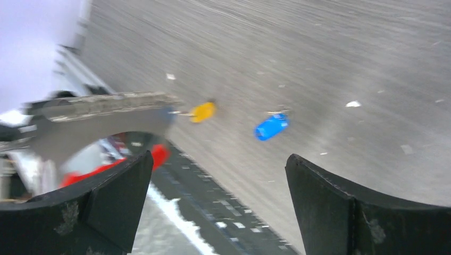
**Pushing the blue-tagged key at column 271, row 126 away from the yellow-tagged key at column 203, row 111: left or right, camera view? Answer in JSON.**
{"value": "right"}

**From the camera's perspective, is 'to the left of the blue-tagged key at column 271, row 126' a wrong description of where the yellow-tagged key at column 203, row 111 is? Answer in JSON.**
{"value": "no"}

